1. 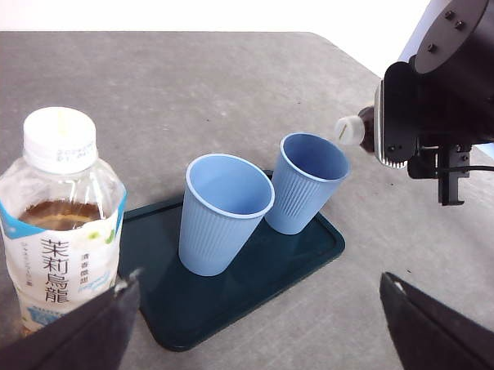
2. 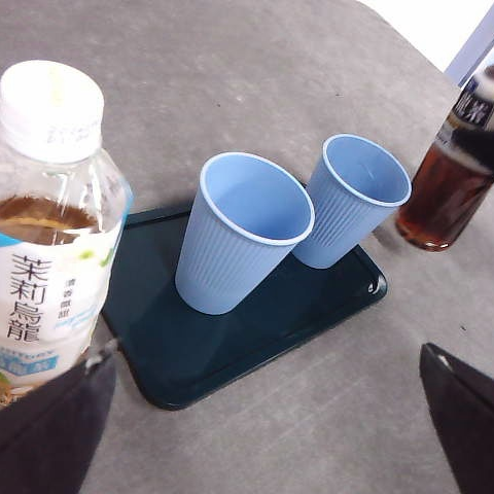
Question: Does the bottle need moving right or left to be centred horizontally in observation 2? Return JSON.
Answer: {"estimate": "right"}

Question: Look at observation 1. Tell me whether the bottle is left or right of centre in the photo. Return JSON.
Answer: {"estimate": "left"}

